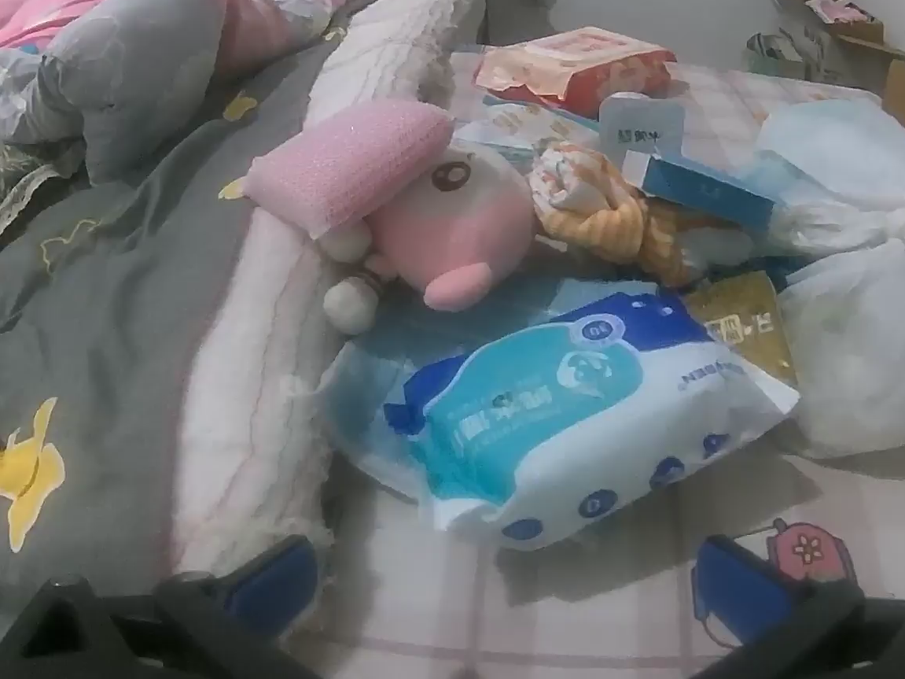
**Suppose the gold packet located at (746, 324) gets nudged to the right in the picture; would it end up more centred?**
no

**In the picture, if the gold packet located at (746, 324) slid a little to the left, would the sideways gap between the gold packet located at (746, 324) and the pink plush toy located at (455, 212) widen?**
no

**If a waterline drawn on the image rose steadily from its bottom edge, which of the pink plush toy located at (455, 212) or the gold packet located at (746, 324) would it reach last?**
the pink plush toy

**Someone facing the camera is told to glance toward the orange-striped cloth located at (610, 212). With 12 o'clock straight ahead, should they glance nearer 3 o'clock or 9 o'clock?**
9 o'clock

**Nudging the orange-striped cloth located at (610, 212) so it sits nearer the image's vertical centre line means moving it which way, left or right?**
left

